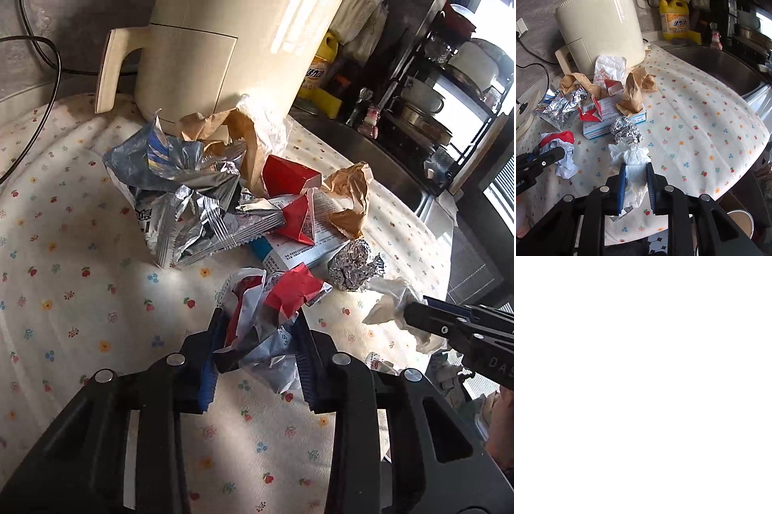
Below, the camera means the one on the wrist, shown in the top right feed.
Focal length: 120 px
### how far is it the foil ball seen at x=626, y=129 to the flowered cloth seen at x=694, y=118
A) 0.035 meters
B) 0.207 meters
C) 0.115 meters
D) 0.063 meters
C

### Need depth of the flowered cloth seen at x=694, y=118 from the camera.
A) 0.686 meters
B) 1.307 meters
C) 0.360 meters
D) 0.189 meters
D

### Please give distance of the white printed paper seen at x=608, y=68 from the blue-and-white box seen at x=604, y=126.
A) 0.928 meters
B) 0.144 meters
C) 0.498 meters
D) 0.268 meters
B

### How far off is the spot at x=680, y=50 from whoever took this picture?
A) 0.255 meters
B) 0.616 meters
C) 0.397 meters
C

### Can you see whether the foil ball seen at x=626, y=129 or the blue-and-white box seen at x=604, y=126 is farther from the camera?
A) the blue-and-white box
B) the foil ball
A

